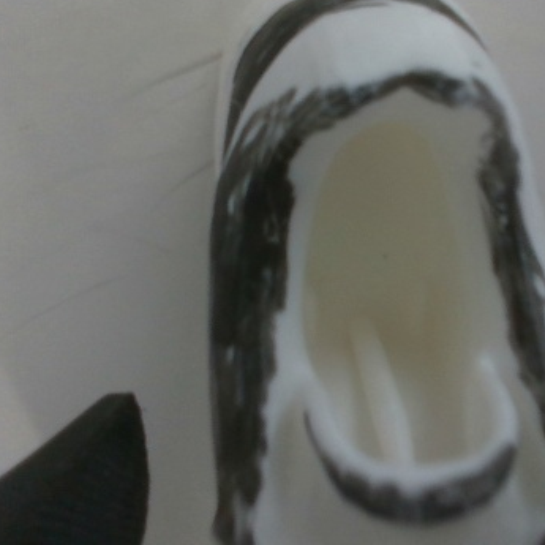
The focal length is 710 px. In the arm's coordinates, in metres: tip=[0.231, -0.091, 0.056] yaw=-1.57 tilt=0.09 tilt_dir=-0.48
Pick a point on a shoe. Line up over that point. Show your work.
Shoe: at (386, 277)
Where the gripper would land: (369, 447)
Error right in the image: about 0.005 m
Error up in the image: about 0.025 m
Image right, in the arm's axes = (cos(yaw), sin(yaw)) = (cos(-1.57), sin(-1.57)) = (0.001, -1.000)
Image up, in the arm's axes = (-sin(yaw), cos(yaw)) = (1.000, 0.001)
Move = error right * image right + error up * image up = 0.005 * (0.001, -1.000) + 0.025 * (1.000, 0.001) = (0.025, -0.005) m
New position = tip + move = (0.231, -0.091) + (0.025, -0.005) = (0.256, -0.096) m
Distance to move = sqrt(0.025^2 + (-0.005)^2) = 0.025 m
Lined up already (within 0.02 m)? 0.025 >= 0.02, so no
